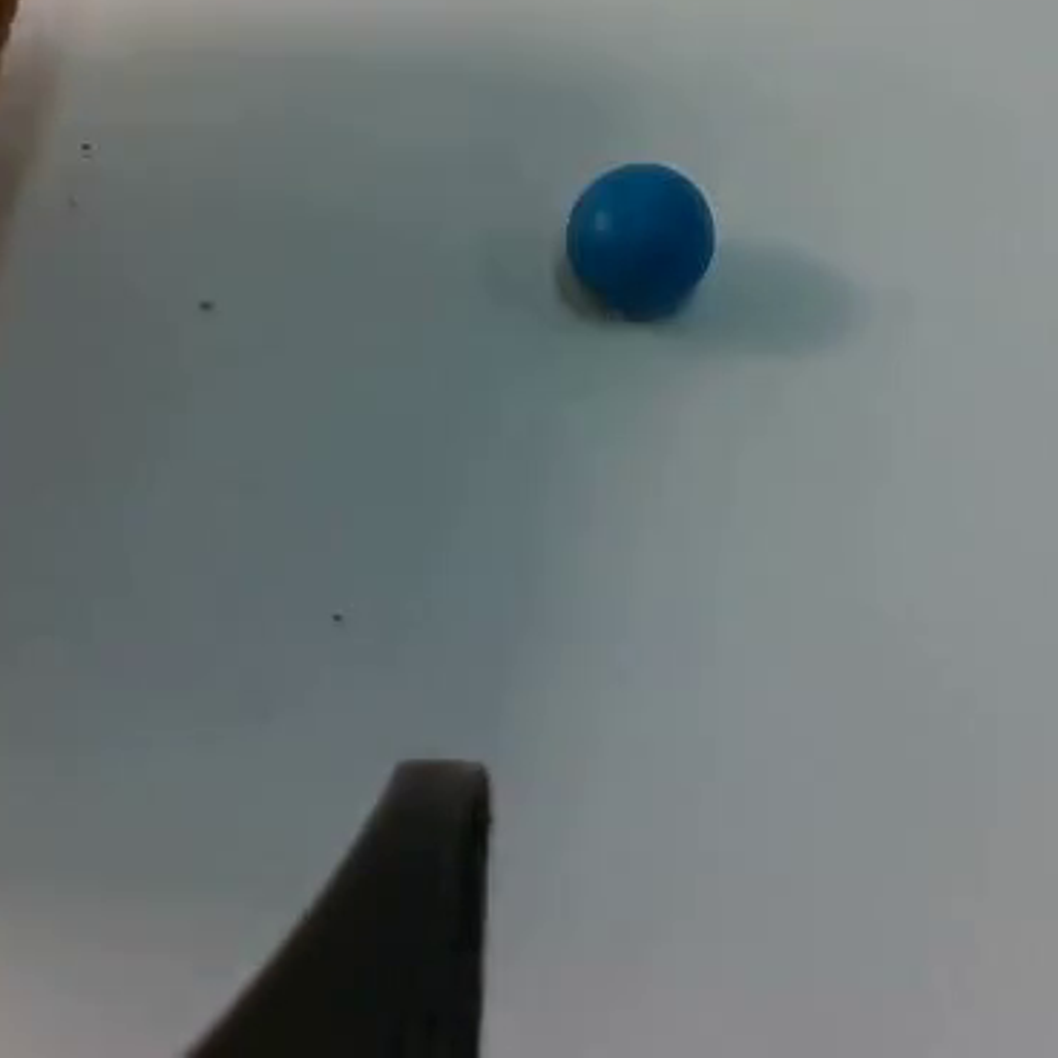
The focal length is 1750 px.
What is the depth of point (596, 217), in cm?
50.6
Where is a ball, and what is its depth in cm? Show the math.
Pixel: (639, 234)
Edge pixels: (623, 320), (654, 165)
Span in the image = √((654 - 623)² + (320 - 165)²) = 158 px
Actual span ≈ 4.7 cm
Depth = focal length · actual span / span in the image = 1750 · 4.7 / 158 = 52.1 cm
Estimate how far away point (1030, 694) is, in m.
0.45
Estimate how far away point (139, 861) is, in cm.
41.2
